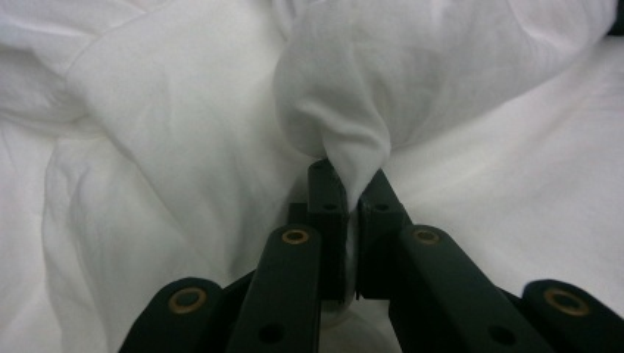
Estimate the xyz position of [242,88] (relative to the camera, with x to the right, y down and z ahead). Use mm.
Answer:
(-30, -37, 135)

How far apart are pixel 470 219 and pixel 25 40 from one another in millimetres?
212

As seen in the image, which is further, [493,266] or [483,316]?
[493,266]

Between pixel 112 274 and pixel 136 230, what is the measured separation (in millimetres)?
16

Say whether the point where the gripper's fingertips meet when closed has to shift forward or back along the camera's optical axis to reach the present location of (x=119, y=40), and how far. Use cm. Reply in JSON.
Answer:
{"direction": "forward", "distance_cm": 3.0}

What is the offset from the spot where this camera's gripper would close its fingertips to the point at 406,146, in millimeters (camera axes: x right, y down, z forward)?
(29, -20, 17)

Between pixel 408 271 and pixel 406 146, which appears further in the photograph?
pixel 406 146

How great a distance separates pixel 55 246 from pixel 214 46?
102 mm

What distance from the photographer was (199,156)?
118 mm

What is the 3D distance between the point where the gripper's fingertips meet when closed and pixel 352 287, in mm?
36

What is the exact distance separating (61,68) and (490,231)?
19.1 centimetres

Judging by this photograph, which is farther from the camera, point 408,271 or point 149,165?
point 149,165

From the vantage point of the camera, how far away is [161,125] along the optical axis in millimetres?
124

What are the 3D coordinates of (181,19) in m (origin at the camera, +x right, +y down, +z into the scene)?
(-0.062, -0.075, 0.152)

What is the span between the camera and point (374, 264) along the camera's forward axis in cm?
7.9

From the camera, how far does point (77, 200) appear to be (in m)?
0.12

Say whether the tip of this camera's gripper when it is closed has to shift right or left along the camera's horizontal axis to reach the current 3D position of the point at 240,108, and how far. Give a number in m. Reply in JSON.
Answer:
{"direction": "left", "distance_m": 0.039}

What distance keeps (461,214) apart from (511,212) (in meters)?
0.02

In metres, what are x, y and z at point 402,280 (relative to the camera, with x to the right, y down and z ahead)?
(0.020, 0.023, 0.071)

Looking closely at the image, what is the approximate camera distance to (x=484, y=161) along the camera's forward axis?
0.14 metres

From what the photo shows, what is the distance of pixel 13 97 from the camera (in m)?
0.14

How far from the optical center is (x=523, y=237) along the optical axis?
0.394 feet

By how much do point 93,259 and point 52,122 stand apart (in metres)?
0.08

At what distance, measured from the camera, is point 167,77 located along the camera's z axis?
0.14 meters

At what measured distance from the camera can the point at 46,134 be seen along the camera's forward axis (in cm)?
14.3
